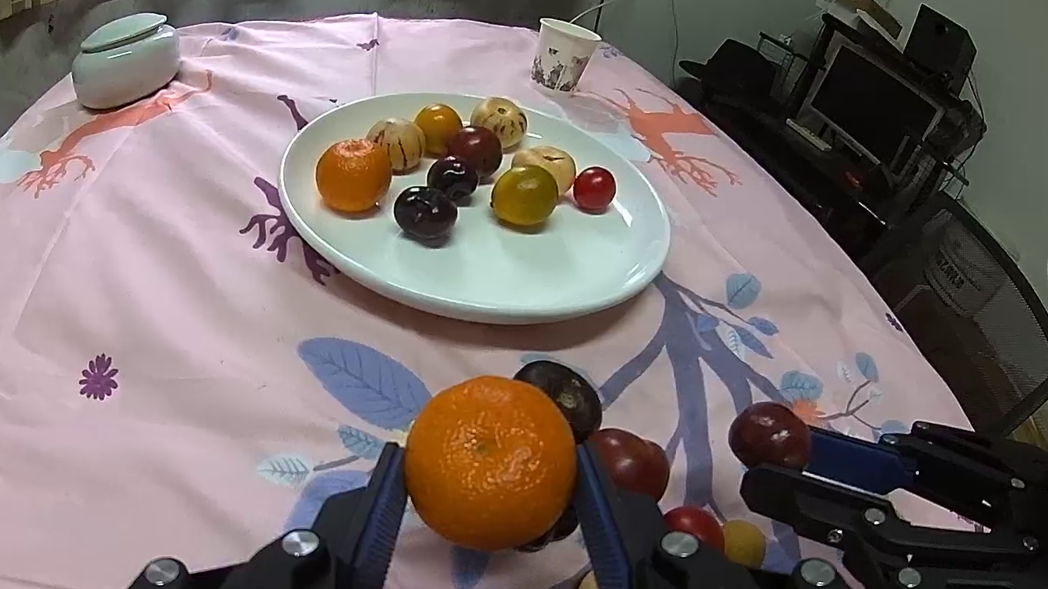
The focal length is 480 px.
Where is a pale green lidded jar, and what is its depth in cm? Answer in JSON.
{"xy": [124, 61], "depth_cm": 33.2}
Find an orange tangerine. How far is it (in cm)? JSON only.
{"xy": [490, 464], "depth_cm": 10.6}
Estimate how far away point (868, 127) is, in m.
1.02
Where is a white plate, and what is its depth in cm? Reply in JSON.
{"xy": [528, 282], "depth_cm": 27.3}
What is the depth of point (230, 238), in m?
0.26
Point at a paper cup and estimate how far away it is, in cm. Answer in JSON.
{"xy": [564, 56], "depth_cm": 46.2}
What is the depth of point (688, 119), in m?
0.51
